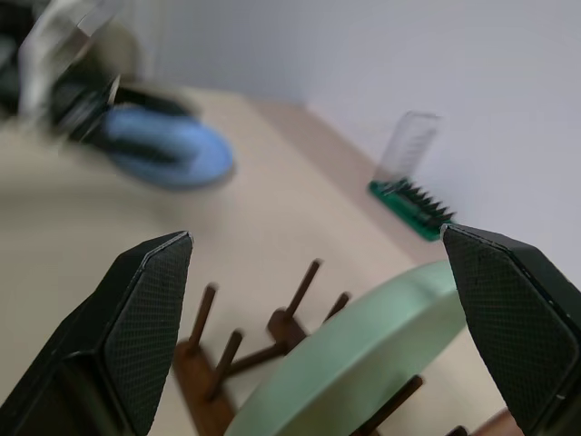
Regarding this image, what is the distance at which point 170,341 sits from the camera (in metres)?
0.085

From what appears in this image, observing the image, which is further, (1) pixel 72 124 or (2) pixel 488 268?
(1) pixel 72 124

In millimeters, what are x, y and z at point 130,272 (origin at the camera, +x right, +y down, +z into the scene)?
(-30, 11, 70)

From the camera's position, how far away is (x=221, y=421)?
0.800ft

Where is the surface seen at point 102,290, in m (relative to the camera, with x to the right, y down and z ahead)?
(-0.034, 0.013, 0.065)

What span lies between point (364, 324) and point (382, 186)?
586 millimetres

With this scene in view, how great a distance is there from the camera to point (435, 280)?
116mm

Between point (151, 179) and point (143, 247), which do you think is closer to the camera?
point (143, 247)

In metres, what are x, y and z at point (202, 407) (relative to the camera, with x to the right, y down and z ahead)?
(-0.058, 0.134, 0.250)

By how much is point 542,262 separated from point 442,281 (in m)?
0.046

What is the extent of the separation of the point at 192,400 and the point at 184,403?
1.4 centimetres

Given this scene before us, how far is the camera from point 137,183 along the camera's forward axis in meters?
0.440

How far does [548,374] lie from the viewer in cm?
6.2

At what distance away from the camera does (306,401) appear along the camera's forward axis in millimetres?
88

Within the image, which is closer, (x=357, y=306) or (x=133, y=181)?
(x=357, y=306)

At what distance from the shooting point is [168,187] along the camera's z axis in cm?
45.7

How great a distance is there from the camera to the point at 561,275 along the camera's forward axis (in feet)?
0.223

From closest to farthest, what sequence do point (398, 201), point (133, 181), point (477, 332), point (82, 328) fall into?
point (82, 328), point (477, 332), point (133, 181), point (398, 201)

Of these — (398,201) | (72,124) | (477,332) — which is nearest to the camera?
(477,332)

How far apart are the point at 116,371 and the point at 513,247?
0.265 feet

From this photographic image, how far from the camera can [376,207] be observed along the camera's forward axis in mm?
618

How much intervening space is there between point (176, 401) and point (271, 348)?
8.6cm

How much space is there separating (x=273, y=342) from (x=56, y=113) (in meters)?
0.248
